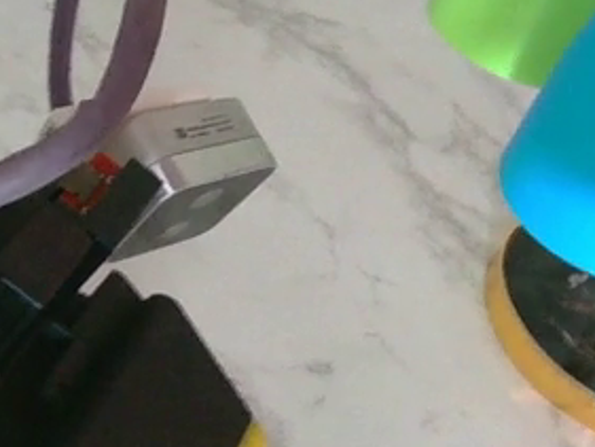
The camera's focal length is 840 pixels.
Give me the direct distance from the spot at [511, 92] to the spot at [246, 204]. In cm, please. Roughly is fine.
roughly 24 cm
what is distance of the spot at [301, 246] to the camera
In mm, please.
roughly 469 mm
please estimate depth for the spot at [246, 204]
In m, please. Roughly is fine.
roughly 0.48 m
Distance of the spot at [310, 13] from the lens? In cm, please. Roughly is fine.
roughly 64 cm
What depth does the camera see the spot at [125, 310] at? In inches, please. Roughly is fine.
roughly 7 in
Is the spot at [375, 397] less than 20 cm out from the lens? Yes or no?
no
